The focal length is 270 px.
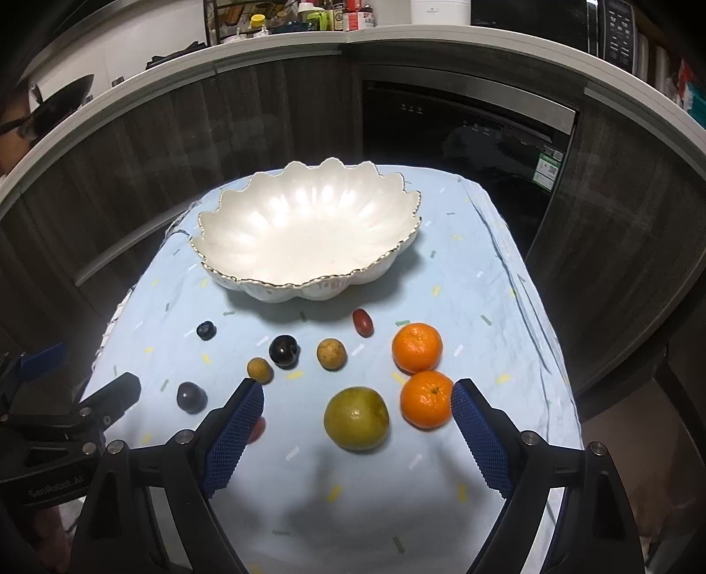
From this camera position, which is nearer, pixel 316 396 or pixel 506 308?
pixel 316 396

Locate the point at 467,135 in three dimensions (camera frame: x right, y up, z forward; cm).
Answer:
(23.5, 35.9, 45.8)

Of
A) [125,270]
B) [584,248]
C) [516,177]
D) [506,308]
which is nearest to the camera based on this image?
[506,308]

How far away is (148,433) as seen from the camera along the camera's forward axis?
0.190 metres

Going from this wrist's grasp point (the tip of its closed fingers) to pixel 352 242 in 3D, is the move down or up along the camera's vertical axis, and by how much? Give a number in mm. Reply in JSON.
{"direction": "up", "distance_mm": 118}

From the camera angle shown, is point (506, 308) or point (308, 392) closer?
point (308, 392)

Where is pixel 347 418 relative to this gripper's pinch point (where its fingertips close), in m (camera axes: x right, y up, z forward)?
(-0.007, -0.040, 0.044)

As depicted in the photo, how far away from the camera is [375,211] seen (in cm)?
36.6

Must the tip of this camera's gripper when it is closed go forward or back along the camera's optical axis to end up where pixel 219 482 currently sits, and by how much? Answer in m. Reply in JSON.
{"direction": "back", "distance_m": 0.066}

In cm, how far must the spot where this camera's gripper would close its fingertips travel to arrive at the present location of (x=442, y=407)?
9.0

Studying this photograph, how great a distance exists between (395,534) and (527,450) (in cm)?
15.2

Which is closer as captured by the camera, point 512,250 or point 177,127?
point 512,250

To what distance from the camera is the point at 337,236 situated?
0.355 metres

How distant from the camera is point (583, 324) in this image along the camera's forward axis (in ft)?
1.383

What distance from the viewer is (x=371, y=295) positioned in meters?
0.295

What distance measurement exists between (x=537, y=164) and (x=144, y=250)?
0.947 meters

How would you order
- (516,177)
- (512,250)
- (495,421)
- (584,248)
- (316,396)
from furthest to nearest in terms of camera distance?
(516,177) > (584,248) > (512,250) > (316,396) > (495,421)

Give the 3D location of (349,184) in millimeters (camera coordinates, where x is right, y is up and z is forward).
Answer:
(-10, 185, 389)

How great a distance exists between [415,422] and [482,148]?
532 mm

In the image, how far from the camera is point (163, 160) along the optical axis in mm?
467

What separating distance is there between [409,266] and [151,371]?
1.078 ft

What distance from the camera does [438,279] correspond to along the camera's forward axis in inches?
11.96

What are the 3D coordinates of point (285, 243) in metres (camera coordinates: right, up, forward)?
(-0.096, 0.084, 0.353)

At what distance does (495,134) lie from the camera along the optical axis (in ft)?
1.323

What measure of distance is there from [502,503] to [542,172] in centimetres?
50.5

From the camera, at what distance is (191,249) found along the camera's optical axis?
36.3cm

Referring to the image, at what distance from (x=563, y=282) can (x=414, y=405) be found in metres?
0.469
